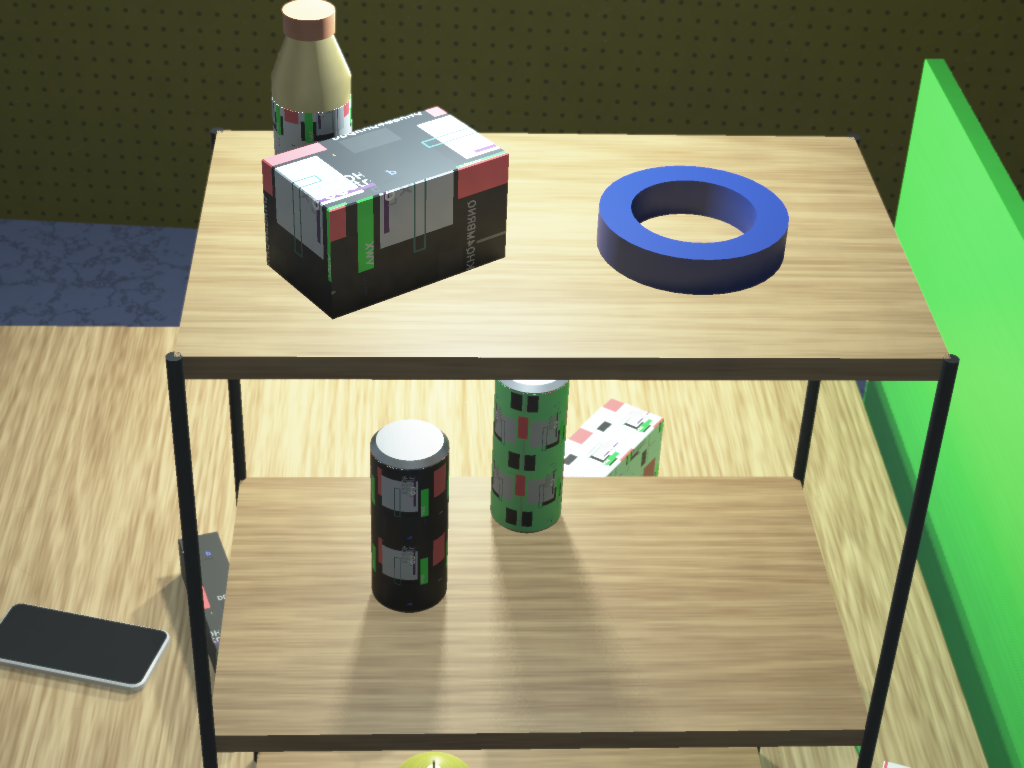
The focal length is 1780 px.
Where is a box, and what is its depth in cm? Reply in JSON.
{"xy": [385, 210], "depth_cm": 99.0}
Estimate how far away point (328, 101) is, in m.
1.038
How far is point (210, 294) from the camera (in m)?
1.023
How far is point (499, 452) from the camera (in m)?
1.281
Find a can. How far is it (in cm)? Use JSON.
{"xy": [409, 515], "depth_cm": 118.5}
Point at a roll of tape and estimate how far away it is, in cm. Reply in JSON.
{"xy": [691, 258], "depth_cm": 102.8}
